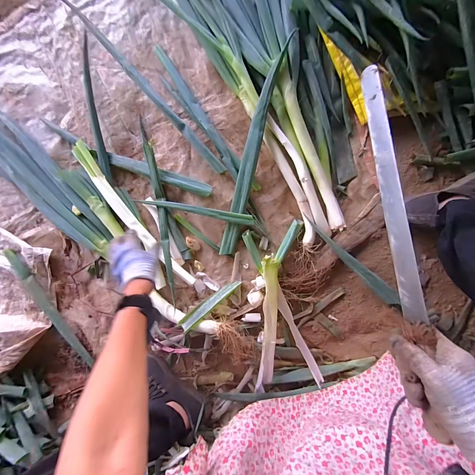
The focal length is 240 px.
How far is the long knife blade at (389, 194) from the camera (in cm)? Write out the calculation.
Edge pixels: (365, 68), (416, 321)
Actual size ≈ 33.6 cm
Apparent size = sqrt((416 - 365)^2 + (321 - 68)^2) = 258 px
Depth = focal length * actual size / apparent size = 240 * 33.6 / 258 = 31.3 cm
